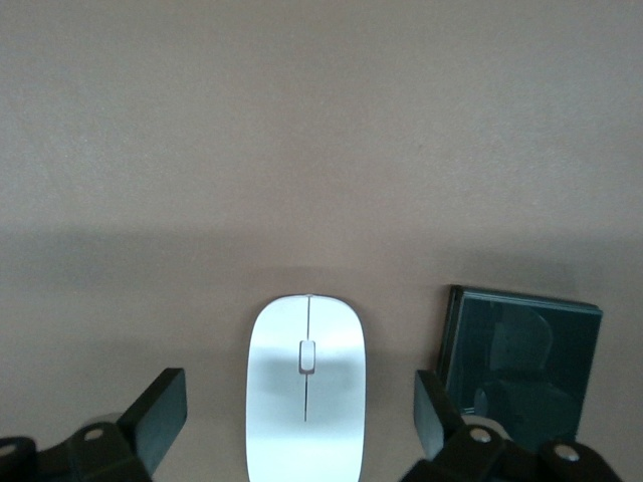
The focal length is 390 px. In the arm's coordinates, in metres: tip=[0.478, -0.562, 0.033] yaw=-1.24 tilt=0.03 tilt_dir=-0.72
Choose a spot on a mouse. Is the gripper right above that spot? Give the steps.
Mouse: pixel (306, 353)
Going straight down, the gripper lands at: (301, 376)
Error right in the image ~ 0.003 m
Error up in the image ~ 0.011 m
Image right, in the arm's axes = (cos(yaw), sin(yaw)) = (cos(-1.24), sin(-1.24)) = (0.325, -0.946)
Image up, in the arm's axes = (-sin(yaw), cos(yaw)) = (0.946, 0.325)
Move = error right * image right + error up * image up = 0.003 * (0.325, -0.946) + 0.011 * (0.946, 0.325) = (0.011, 0.001) m
Goal = tip + move = (0.478, -0.562) + (0.011, 0.001) = (0.489, -0.561) m
Distance to move = sqrt(0.011**2 + 0.001**2) = 0.011 m
Lined up (within 0.02 m)? 0.011 < 0.02, so yes
